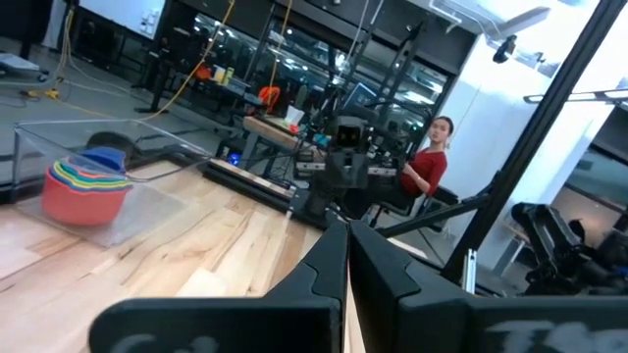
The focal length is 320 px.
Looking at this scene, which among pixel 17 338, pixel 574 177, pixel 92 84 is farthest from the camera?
pixel 92 84

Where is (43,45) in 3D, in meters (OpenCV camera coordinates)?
(-3.127, -1.539, 3.601)

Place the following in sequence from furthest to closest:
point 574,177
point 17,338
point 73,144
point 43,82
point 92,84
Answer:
1. point 92,84
2. point 574,177
3. point 43,82
4. point 73,144
5. point 17,338

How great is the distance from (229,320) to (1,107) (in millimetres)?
3532

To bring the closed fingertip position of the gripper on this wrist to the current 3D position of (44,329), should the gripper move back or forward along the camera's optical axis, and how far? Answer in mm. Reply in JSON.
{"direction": "forward", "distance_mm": 146}

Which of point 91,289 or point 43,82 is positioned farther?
point 43,82

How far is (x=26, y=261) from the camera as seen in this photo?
30.7 centimetres

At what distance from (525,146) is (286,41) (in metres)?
3.617

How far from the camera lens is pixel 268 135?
2.010 meters

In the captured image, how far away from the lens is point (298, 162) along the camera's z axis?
0.563 metres

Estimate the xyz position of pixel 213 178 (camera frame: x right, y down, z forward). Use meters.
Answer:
(-0.237, -0.002, 0.727)

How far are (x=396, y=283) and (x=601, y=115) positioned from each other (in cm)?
450.8

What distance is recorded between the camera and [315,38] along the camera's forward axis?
3.771 meters

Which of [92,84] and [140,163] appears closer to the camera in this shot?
[140,163]

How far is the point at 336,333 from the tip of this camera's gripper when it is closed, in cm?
7.3

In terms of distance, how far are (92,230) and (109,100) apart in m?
4.195

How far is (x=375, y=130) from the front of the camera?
0.597 meters

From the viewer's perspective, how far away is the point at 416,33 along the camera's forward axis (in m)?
3.705

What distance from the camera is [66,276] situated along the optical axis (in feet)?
1.021

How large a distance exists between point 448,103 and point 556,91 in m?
3.435

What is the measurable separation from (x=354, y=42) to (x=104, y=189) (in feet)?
12.550

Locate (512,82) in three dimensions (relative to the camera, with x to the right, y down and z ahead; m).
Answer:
(2.280, -1.132, 3.669)

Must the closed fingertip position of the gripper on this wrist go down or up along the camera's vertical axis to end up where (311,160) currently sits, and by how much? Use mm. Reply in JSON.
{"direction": "up", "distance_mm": 53}

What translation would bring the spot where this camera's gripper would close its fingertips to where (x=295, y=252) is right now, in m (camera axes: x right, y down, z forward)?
(-0.048, 0.113, 0.469)

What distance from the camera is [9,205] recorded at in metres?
0.368

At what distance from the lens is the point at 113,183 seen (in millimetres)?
365

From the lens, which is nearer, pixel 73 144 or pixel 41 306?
pixel 41 306
